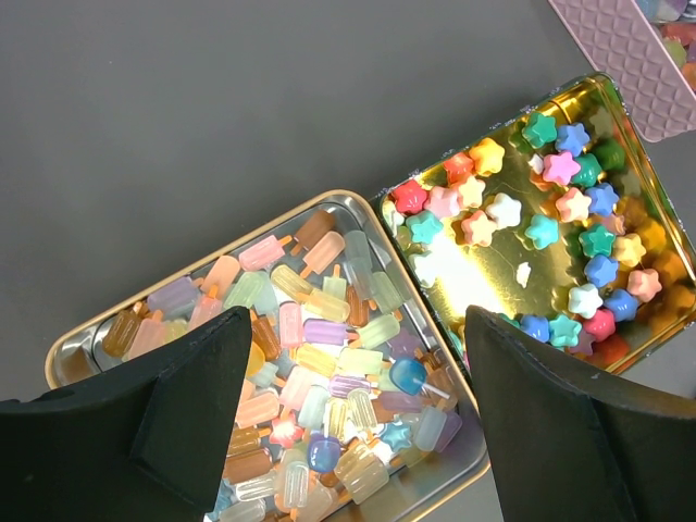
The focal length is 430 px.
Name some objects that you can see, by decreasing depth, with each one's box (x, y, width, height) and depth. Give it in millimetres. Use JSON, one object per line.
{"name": "star bead", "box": [627, 269, 35, 33], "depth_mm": 303}
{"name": "star bead", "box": [613, 234, 33, 34], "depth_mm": 299}
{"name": "star bead", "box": [580, 224, 36, 34], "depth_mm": 296}
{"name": "gold metal tray", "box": [421, 74, 275, 299], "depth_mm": 296}
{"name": "star bead", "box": [584, 254, 35, 34], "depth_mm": 295}
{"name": "star bead", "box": [569, 283, 33, 36], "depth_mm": 295}
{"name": "star bead", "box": [524, 214, 35, 36], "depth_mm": 293}
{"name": "star bead", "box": [549, 314, 33, 35], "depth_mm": 293}
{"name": "star bead", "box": [556, 187, 36, 36], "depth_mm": 292}
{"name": "star bead", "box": [542, 151, 38, 35], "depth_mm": 292}
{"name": "star bead", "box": [556, 123, 35, 34], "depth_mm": 292}
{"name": "star bead", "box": [522, 112, 35, 36], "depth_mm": 289}
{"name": "star bead", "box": [486, 192, 36, 37], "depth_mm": 287}
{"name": "star bead", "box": [469, 138, 36, 38], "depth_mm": 284}
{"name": "star bead", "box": [461, 210, 36, 37], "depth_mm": 282}
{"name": "star bead", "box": [443, 152, 31, 33], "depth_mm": 281}
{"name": "star bead", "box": [380, 422, 31, 29], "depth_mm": 281}
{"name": "star bead", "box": [424, 186, 37, 34], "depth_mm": 276}
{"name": "star bead", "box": [391, 179, 36, 35], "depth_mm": 273}
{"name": "star bead", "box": [406, 210, 38, 34], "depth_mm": 273}

